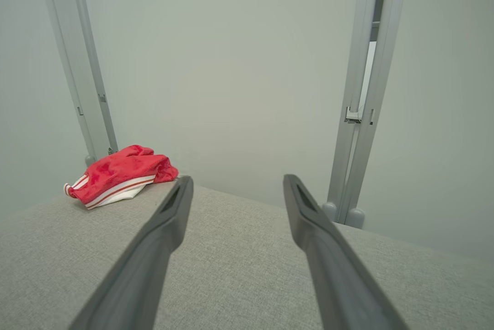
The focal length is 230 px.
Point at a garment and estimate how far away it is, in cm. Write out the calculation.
Location: (116, 177)
Endpoints: (72, 197), (165, 156)
Apparent size = √((165 - 72)² + (197 - 156)²) = 102 px
Real size ≈ 19.4 cm
Distance = focal length × real size / apparent size = 230 × 19.4 / 102 = 43.7 cm
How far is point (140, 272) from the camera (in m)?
0.064
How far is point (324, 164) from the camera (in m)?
0.596
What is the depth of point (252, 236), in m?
0.317
